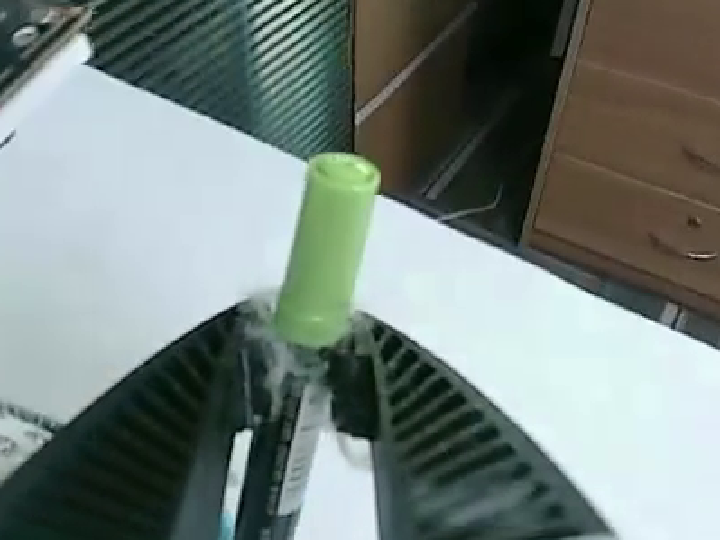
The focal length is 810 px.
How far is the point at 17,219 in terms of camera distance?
21.83 inches

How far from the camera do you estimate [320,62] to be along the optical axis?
1.23 meters

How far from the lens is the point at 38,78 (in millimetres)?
131

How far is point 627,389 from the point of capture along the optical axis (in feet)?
1.57

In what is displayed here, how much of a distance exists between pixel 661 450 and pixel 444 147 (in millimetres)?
1291

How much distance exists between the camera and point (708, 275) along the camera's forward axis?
4.573 feet

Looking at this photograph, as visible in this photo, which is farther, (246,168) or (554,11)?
(554,11)

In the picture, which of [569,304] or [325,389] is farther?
[569,304]

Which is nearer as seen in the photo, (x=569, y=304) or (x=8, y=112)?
(x=8, y=112)

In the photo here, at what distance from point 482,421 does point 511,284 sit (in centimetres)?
43.1

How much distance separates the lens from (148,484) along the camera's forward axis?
94mm

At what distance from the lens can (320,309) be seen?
4.83 inches

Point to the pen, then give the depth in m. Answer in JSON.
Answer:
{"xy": [327, 246], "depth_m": 0.118}

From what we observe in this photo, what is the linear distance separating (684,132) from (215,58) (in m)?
0.71

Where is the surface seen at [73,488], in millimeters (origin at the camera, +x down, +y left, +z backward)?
(24, 31, -90)

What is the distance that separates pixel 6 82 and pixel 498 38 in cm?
176.7

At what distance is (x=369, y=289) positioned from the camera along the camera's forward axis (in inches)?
20.52

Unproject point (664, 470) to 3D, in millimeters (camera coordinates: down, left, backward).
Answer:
(105, -161, -445)
